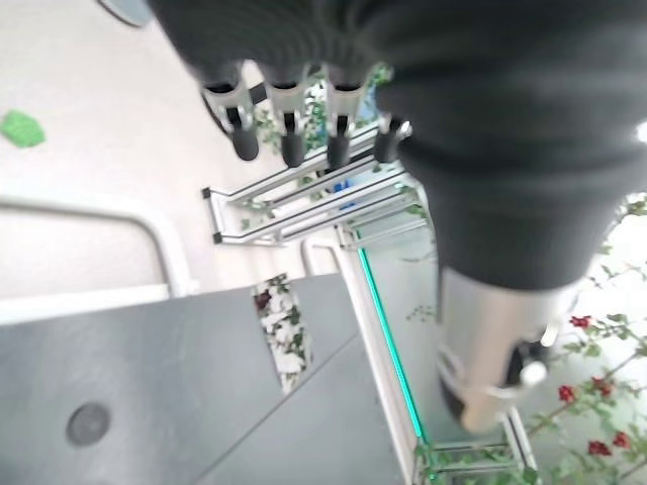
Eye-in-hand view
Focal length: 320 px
Q: At what distance from the camera does the point at (196, 44) appear?
A: 8.0 cm
Q: Compute the depth of the point at (572, 226) in camera coordinates.
A: 6.2 cm
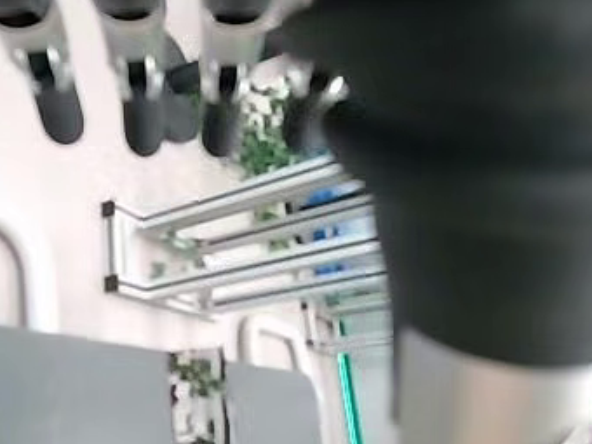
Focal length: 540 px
Q: At what distance from the camera does the point at (500, 53) appear?
A: 6.0 cm
Q: Compute the depth of the point at (342, 150) in camera coordinates.
A: 7.8 cm
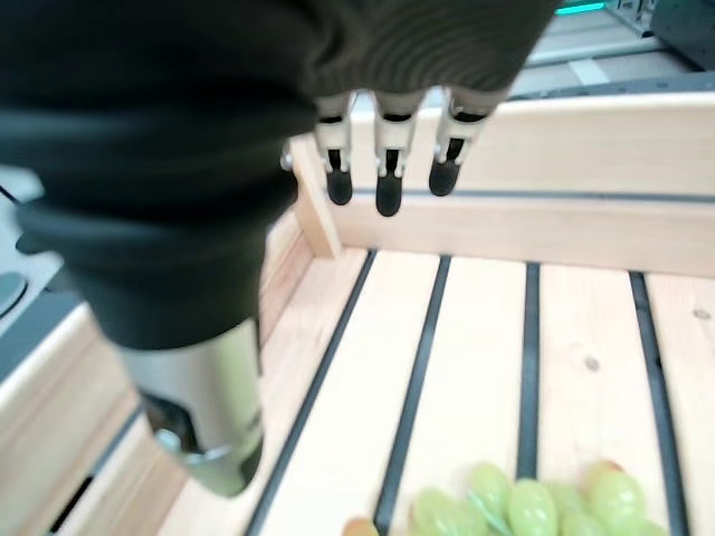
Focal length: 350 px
Q: At what distance from the camera does the point at (587, 213) appear?
A: 25.3 cm
Q: Compute the depth of the point at (188, 335) in camera coordinates.
A: 6.0 cm
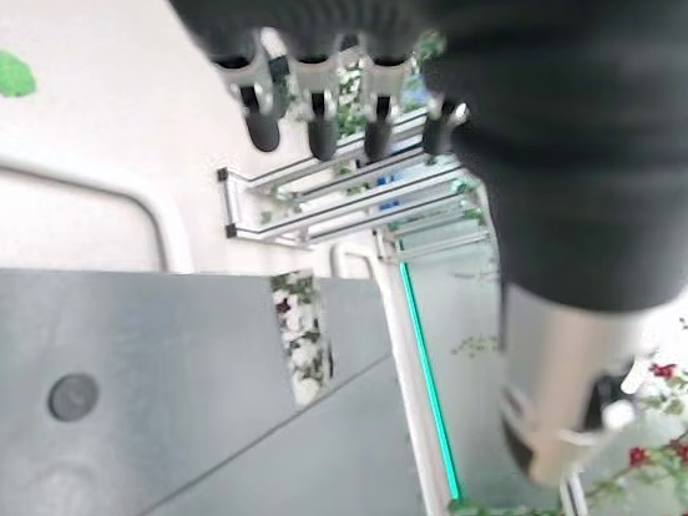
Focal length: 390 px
Q: At what distance from the camera does the point at (222, 187) appear?
A: 107.1 cm
Q: Compute the depth of the point at (638, 212) in camera coordinates.
A: 5.8 cm
